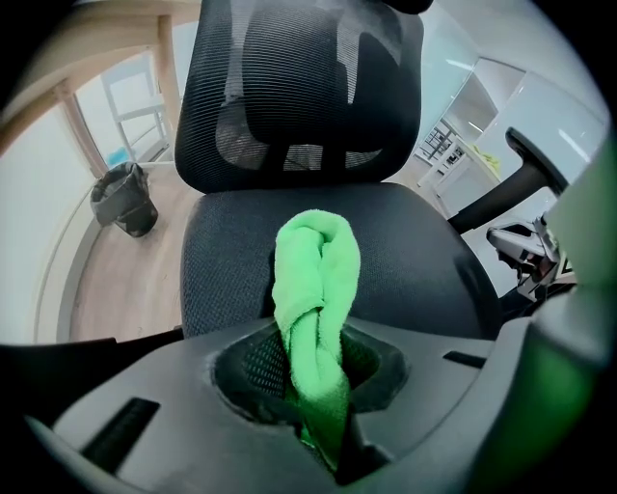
farther object (point column 430, row 213 | point column 217, row 235): Point column 430, row 213.
point column 271, row 252 z distance from camera: 6in.
point column 396, row 192 or the seat at column 424, row 261 farther away: Point column 396, row 192.
